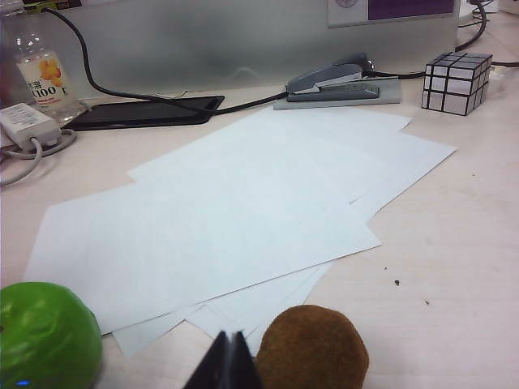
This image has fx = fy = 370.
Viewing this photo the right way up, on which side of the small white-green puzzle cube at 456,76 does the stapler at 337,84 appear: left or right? left
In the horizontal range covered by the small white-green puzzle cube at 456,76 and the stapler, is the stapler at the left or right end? left
